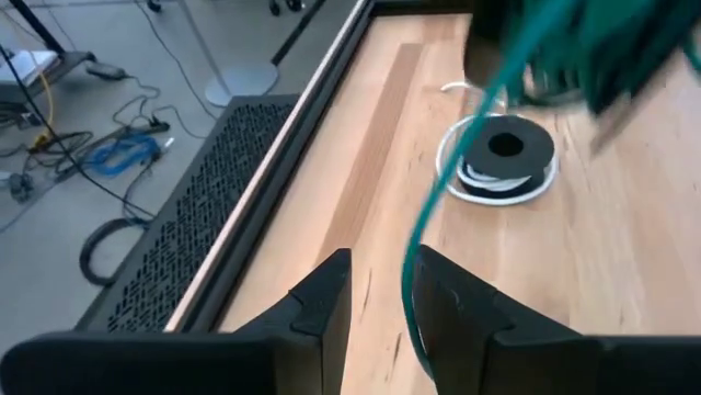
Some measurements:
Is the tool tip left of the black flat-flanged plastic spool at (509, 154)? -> Yes.
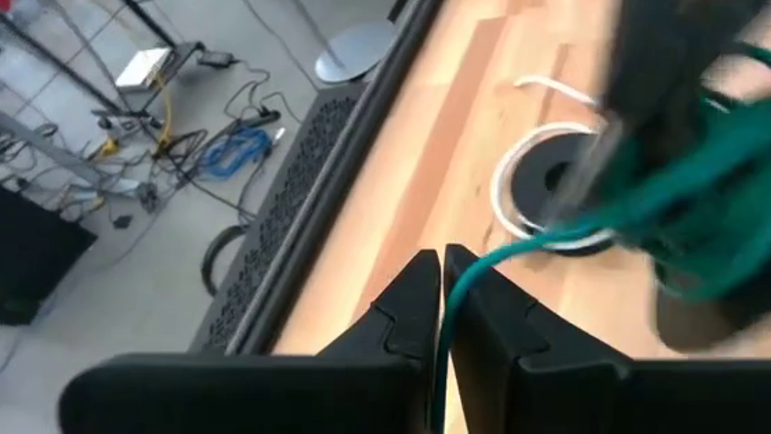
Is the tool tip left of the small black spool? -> Yes.
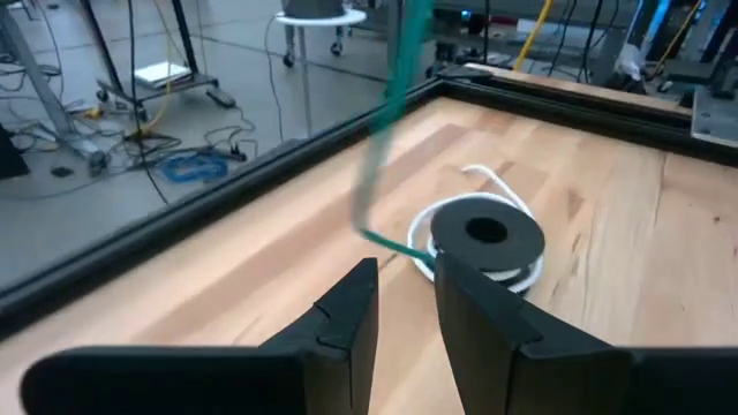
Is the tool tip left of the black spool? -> Yes.
